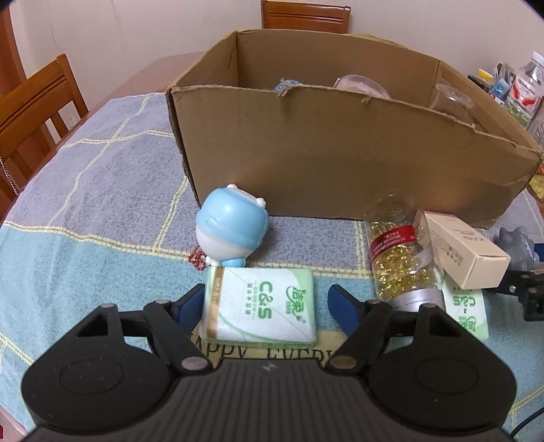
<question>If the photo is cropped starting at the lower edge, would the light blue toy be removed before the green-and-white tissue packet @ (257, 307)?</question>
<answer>no</answer>
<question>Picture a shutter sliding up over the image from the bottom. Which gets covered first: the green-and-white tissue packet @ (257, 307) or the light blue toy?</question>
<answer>the green-and-white tissue packet</answer>
